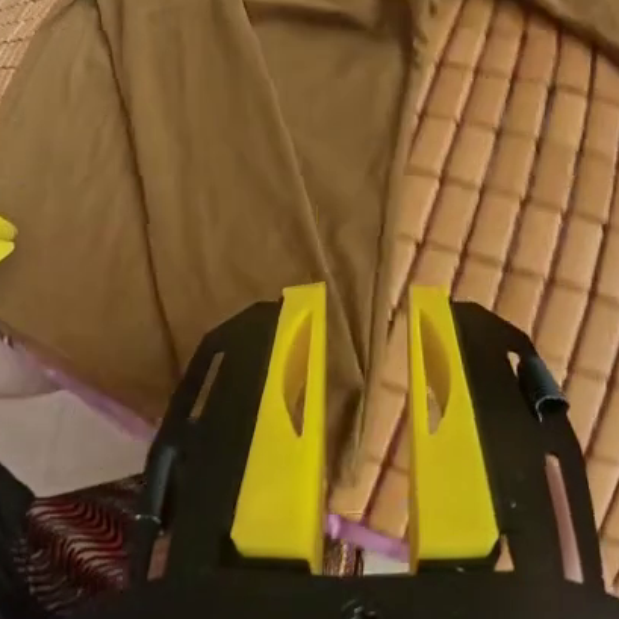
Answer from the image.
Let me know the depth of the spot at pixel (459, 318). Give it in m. It's about 0.097 m away.
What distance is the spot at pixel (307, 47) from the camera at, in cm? It's roughly 25.7 cm from the lens.
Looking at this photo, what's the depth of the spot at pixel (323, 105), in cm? Somewhere near 24.5 cm.
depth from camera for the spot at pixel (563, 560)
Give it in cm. Its depth is about 5.2 cm.
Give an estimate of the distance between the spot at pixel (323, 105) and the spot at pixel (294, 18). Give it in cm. approx 8.9 cm
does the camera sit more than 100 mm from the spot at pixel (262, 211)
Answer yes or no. Yes
